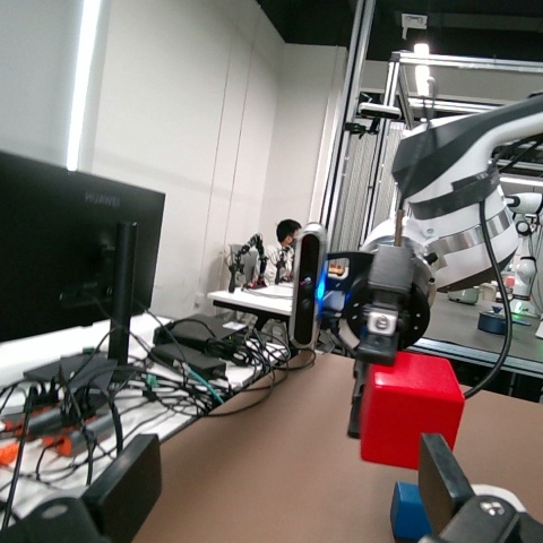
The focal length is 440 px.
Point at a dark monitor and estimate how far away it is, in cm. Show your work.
Pixel: (46, 268)
Edges: (53, 330), (70, 171)
Span in pixels = √((70 - 53)² + (330 - 171)²) = 160 px
Actual span ≈ 31.0 cm
Distance from the camera = focal length × actual span / span in pixels = 440 × 31.0 / 160 = 85.2 cm
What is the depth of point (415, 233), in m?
0.523
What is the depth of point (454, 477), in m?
0.118
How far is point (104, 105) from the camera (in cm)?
274.7
